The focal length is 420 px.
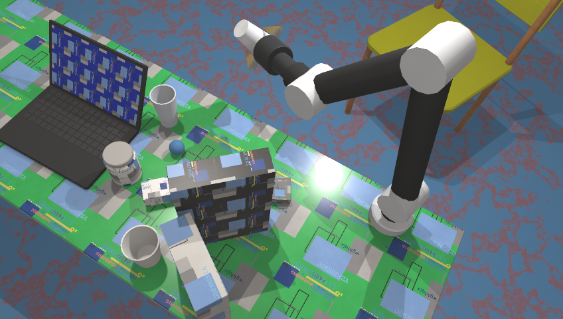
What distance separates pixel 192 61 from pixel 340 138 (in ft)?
2.783

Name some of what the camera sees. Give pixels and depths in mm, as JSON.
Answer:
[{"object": "cup", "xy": [166, 109], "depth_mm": 1059}, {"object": "laptop", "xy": [80, 107], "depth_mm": 1135}, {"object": "box", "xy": [225, 193], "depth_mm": 784}, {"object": "ball", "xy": [176, 147], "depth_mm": 1067}]

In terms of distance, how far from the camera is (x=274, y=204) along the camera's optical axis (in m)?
1.047

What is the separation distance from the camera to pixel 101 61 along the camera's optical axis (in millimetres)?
1061

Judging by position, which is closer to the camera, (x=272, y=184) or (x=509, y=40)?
(x=272, y=184)

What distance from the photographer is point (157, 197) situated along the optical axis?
3.248ft

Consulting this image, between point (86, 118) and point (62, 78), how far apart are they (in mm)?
137

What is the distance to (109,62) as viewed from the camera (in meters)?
1.051

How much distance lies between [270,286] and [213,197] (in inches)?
11.27

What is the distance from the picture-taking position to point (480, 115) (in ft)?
6.849

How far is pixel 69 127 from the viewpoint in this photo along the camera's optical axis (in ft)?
3.609

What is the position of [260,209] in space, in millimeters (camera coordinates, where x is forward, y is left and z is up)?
(889, 44, -105)

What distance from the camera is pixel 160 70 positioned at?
4.068 feet

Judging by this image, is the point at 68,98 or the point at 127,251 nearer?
the point at 127,251

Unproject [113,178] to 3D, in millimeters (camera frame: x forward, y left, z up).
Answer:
(1011, 404, -46)

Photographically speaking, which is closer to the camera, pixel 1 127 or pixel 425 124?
pixel 425 124

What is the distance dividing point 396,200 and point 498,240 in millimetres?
1090

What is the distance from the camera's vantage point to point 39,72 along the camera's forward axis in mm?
1202
